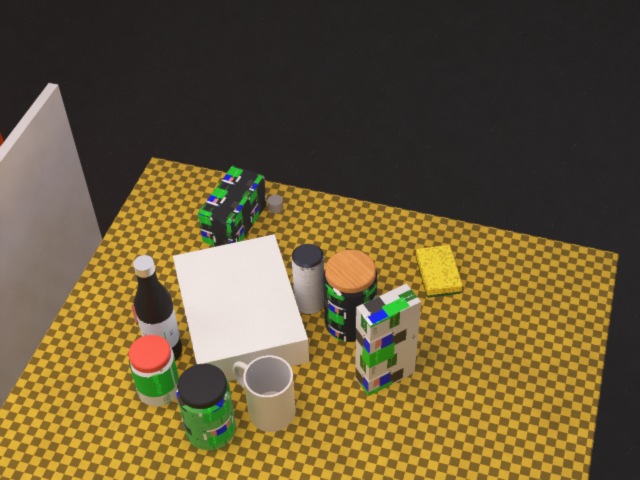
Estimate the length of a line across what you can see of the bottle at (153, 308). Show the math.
True span: about 5.9 cm
Endpoints: (136, 313), (172, 304)
Span in pixels = sqrt((172 - 136)^2 + (313 - 304)^2) = 37 px
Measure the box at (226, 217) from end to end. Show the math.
True span: about 15.7 cm
Endpoints: (208, 243), (257, 173)
Span in pixels = sqrt((257 - 208)^2 + (243 - 173)^2) = 85 px
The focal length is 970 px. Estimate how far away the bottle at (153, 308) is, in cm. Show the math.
Depth = focal length * true span / span in pixels = 970 * 5.9 / 37 = 154.7 cm
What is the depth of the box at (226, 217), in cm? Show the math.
Depth = focal length * true span / span in pixels = 970 * 15.7 / 85 = 179.2 cm
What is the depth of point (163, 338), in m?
1.51
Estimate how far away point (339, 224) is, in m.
1.82
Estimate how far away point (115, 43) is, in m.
3.44
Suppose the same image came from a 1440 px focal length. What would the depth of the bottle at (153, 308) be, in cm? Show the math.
Depth = focal length * true span / span in pixels = 1440 * 5.9 / 37 = 229.6 cm
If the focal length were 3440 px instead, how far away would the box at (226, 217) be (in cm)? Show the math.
Depth = focal length * true span / span in pixels = 3440 * 15.7 / 85 = 635.4 cm
